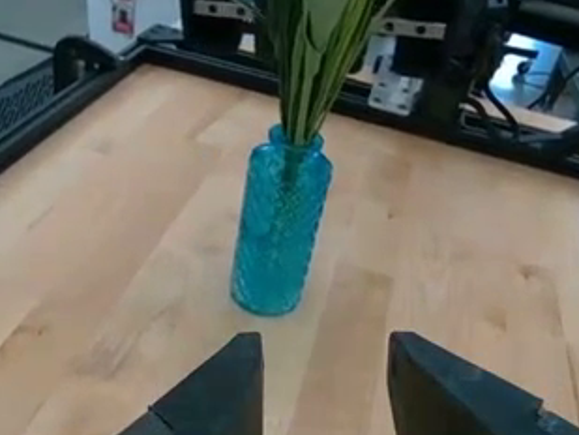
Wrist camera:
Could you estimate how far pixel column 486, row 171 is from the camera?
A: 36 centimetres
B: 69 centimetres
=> B
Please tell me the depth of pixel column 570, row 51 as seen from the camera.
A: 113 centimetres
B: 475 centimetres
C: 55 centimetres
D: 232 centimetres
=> A
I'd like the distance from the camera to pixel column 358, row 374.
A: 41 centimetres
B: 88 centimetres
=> A
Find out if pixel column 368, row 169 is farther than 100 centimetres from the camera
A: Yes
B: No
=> B
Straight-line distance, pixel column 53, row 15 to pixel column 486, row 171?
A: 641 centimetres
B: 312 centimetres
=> B
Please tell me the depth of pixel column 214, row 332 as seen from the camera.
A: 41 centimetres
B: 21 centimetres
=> A
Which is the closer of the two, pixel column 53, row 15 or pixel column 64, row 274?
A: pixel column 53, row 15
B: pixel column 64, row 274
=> B
